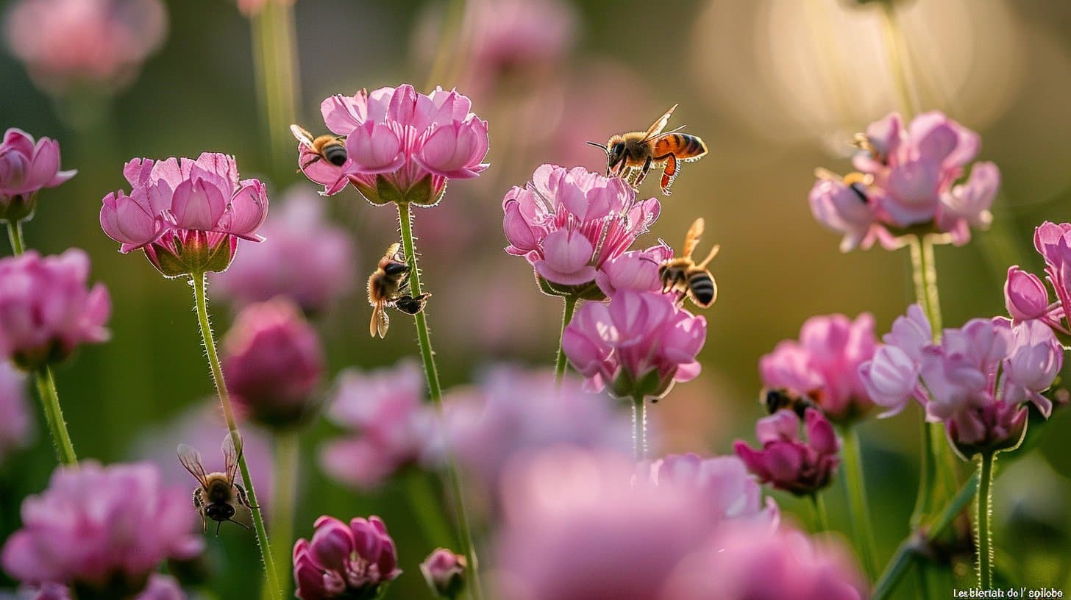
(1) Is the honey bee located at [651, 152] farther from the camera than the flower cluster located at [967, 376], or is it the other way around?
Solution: honey bee
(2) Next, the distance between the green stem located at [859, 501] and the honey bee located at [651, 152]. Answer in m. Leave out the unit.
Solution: 0.061
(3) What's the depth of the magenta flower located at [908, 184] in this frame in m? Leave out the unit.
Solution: 0.217
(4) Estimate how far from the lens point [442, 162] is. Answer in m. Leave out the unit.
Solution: 0.194
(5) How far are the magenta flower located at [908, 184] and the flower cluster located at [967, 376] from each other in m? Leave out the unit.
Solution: 0.045
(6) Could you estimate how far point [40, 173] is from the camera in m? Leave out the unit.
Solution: 0.200
